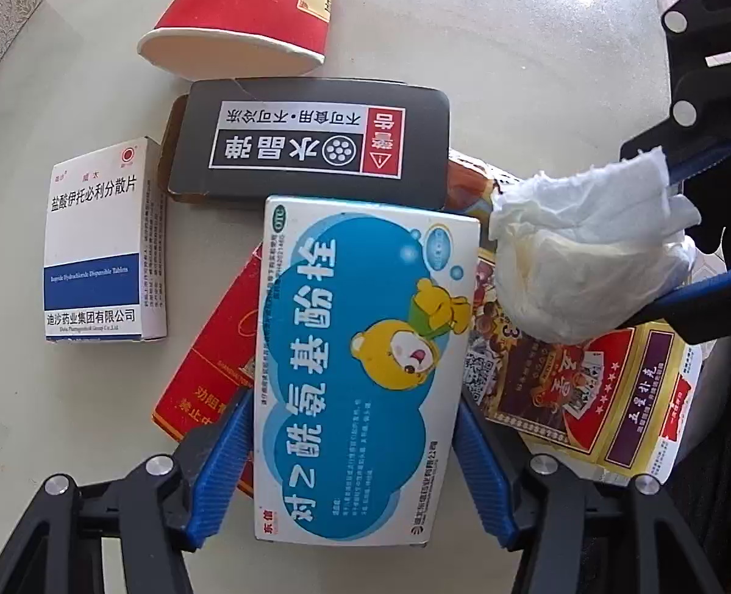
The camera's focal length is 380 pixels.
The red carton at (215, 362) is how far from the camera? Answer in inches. The camera is 5.0in from the red carton at (215, 362).
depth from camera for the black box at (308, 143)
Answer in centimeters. 12.1cm, roughly.
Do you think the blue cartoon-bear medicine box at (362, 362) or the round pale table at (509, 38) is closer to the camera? The blue cartoon-bear medicine box is closer.
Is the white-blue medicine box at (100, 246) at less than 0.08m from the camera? No.
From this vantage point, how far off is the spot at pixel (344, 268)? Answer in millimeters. Close to 98mm.
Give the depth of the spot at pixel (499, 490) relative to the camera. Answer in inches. Estimated at 2.9in.
